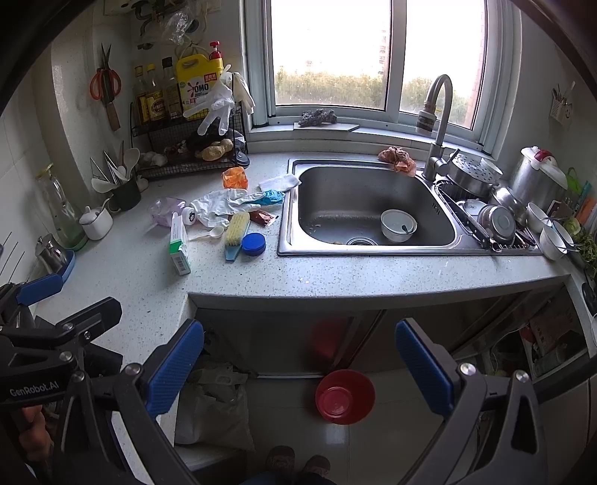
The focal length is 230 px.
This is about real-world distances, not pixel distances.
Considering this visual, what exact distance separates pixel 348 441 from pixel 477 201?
3.510 feet

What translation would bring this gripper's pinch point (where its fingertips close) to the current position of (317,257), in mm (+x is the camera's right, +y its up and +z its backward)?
(29, 29, -272)

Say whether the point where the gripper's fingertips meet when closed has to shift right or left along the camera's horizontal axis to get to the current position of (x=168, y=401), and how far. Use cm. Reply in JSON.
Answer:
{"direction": "left", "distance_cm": 5.3}

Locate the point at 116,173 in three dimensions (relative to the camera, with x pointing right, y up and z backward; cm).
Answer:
(-51.7, 22.5, -45.5)

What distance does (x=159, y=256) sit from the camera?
41.0cm

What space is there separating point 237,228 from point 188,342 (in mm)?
349

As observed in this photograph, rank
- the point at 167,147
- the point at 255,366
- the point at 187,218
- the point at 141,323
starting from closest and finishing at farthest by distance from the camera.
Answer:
the point at 141,323 → the point at 187,218 → the point at 167,147 → the point at 255,366

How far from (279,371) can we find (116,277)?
2.266 feet

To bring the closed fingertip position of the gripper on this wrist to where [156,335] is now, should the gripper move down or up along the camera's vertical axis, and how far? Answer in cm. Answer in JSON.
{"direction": "down", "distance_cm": 9.5}

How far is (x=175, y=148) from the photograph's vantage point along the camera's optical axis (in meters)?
0.605

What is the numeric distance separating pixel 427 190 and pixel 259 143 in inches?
22.34

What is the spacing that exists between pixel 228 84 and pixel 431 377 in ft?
2.303

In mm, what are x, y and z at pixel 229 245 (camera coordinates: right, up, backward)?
(-133, 15, -409)

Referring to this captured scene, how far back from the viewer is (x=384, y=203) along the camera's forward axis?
746 mm

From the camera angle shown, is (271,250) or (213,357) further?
(213,357)

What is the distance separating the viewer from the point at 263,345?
570 millimetres

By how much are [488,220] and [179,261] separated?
0.749 m

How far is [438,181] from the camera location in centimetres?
61.3

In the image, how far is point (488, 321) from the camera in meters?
0.586

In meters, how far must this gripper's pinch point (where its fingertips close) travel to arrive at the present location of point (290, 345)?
0.489

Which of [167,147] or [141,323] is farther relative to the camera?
[167,147]

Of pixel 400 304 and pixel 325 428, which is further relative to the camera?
pixel 325 428

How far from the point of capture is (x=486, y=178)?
1.806 feet

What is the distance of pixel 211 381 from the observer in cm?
63.6

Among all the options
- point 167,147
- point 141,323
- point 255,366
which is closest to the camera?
point 141,323

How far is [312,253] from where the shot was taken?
40.4 cm

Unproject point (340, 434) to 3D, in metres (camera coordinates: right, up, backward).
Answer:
(0.174, -0.790, -0.747)
